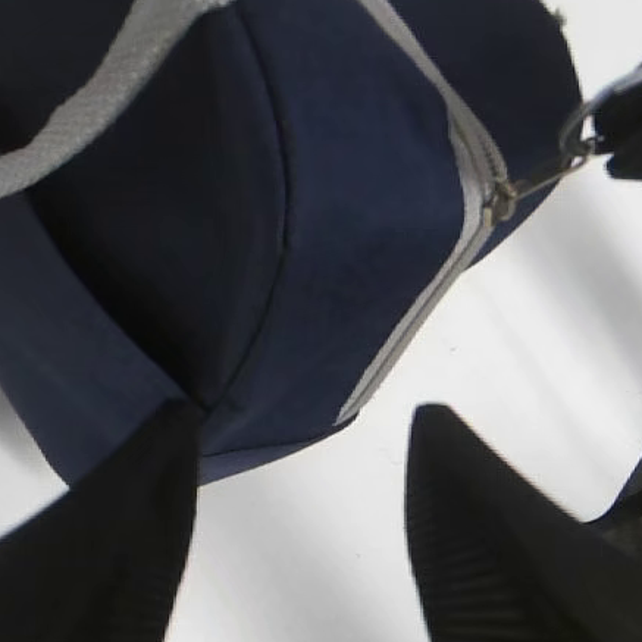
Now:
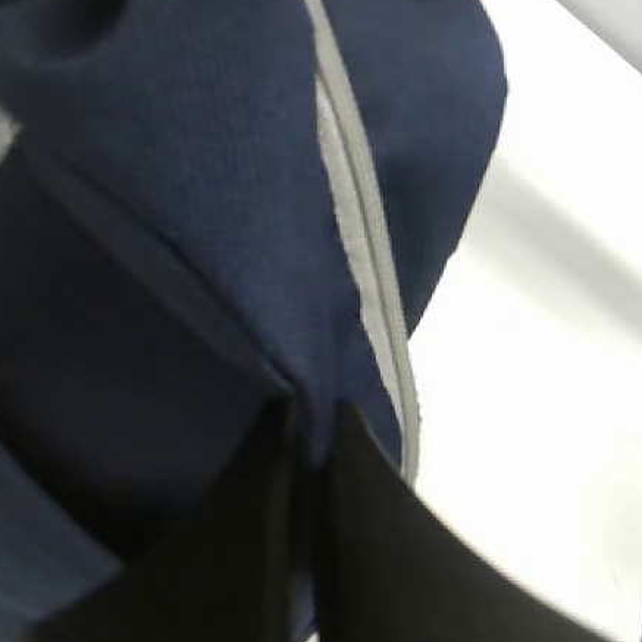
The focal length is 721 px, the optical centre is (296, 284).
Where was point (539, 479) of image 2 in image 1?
[489, 436]
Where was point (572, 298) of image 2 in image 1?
[577, 299]
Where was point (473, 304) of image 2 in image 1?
[490, 280]
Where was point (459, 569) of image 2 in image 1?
on the gripper
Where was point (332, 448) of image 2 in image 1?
on the gripper
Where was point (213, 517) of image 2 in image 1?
on the gripper
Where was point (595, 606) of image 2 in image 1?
hidden
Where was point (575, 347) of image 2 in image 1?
[562, 341]
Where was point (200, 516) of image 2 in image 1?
on the gripper
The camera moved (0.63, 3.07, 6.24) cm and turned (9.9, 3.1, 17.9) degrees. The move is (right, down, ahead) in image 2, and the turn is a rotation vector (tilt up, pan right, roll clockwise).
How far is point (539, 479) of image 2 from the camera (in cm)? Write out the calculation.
In image 1: (489, 436)
Lens distortion: small
Corrected for the turn = (489, 436) rotated by (-9.9, -3.1, -17.9) degrees = (514, 503)
Shift in x = 514 - 539 = -25 px
Pixels from centre = 514 - 296 = 218 px
Depth = (focal length * move right - pixels from centre * move ahead) / shift = (721 * 0.63 - 218 * 6.24) / (-25) = (454.23 - 1360.32) / (-25) = -906.09 / (-25) = 36.2 cm
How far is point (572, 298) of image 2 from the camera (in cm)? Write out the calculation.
In image 1: (577, 299)
Lens distortion: small
Corrected for the turn = (577, 299) rotated by (-9.9, -3.1, -17.9) degrees = (546, 341)
Shift in y = 341 - 298 = 43 px
Pixels from centre = 341 - 284 = 57 px
Depth = (focal length * move down - pixels from centre * move ahead) / shift = (721 * 3.07 - 57 * 6.24) / 43 = (2213.47 - 355.68) / 43 = 1857.79 / 43 = 43.2 cm
